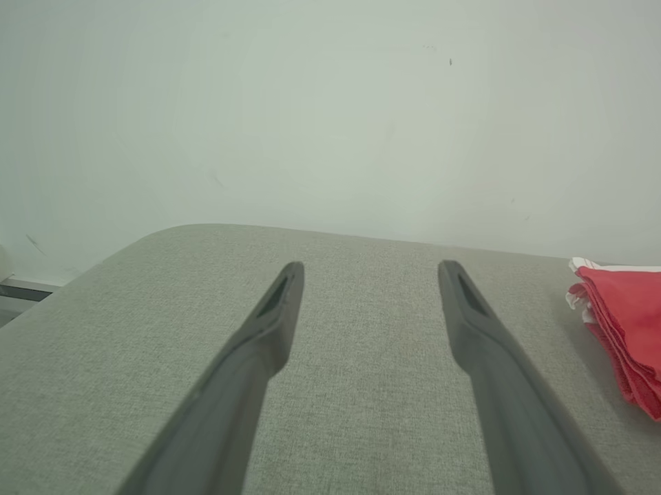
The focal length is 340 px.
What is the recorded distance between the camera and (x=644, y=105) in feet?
1.58

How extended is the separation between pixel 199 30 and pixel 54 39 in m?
0.27

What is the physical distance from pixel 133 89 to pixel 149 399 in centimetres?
59.5

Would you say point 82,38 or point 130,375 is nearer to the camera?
point 130,375

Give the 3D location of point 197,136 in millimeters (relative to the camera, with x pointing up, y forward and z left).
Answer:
(204, 650, 239)

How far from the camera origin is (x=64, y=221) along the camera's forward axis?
0.79 meters

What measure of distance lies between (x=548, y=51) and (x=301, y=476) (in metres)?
0.63

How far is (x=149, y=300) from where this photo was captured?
0.34m

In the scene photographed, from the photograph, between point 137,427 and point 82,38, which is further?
point 82,38

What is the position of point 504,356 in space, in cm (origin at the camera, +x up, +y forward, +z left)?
(-2.3, 6.6, -3.7)

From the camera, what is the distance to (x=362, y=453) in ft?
0.65

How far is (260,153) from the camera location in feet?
2.10

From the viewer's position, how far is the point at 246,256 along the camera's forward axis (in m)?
0.42

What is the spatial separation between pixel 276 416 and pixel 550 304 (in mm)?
289

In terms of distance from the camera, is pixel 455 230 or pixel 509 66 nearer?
pixel 509 66

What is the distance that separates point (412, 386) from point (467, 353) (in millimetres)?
178

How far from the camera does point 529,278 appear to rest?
37.4 centimetres

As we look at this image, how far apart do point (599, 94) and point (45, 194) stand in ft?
3.51

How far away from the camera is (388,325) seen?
29.5cm

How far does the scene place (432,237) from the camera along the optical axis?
64.4 centimetres

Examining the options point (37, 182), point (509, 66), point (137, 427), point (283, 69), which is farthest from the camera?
point (37, 182)

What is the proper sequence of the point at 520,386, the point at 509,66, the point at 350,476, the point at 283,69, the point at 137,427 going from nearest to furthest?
1. the point at 520,386
2. the point at 350,476
3. the point at 137,427
4. the point at 509,66
5. the point at 283,69

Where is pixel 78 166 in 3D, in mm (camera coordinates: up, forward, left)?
(161, 720, 499)
